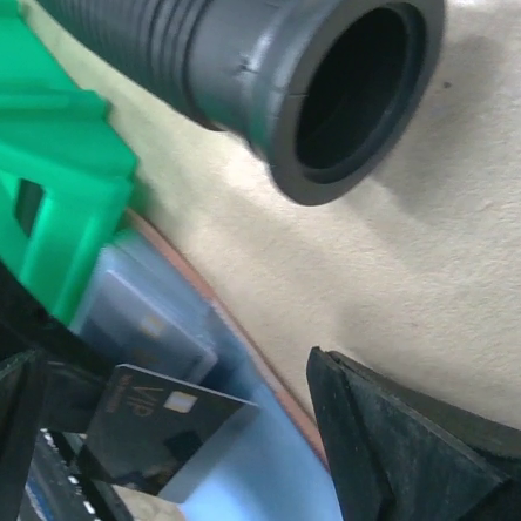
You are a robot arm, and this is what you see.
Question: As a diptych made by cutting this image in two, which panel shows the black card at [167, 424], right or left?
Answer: left

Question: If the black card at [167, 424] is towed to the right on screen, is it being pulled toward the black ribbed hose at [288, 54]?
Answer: yes

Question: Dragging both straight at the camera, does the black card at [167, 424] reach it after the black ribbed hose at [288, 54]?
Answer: yes

